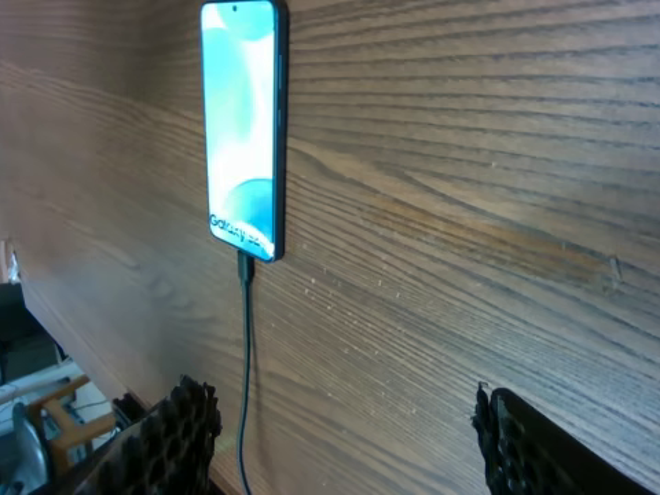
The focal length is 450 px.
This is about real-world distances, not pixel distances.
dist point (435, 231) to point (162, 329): 33.7 cm
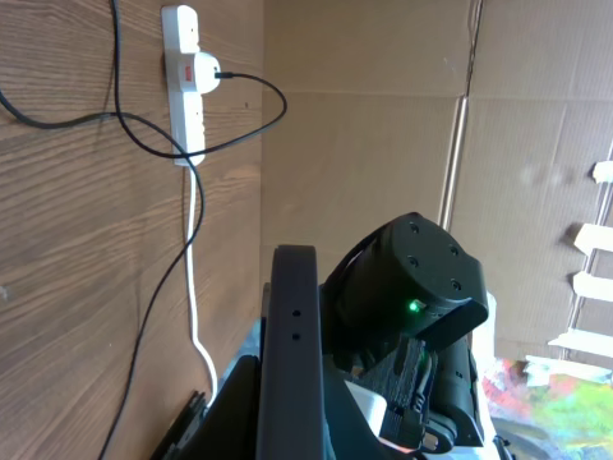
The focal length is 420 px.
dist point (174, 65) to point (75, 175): 21.8 cm
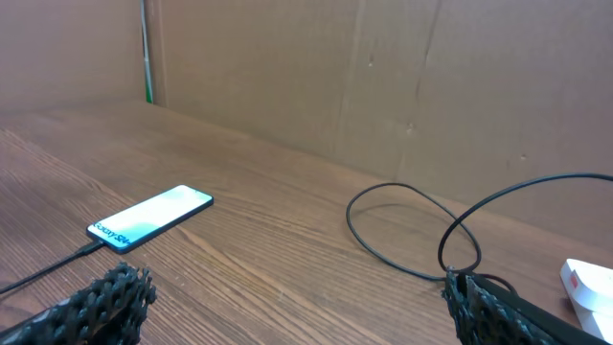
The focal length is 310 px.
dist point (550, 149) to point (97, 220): 68.7 cm
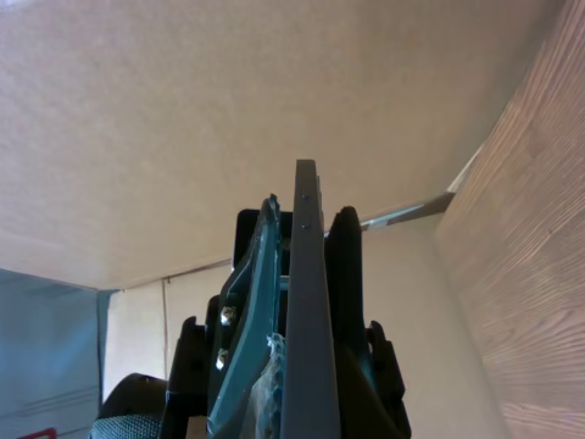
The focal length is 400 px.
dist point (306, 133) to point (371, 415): 43.4 cm
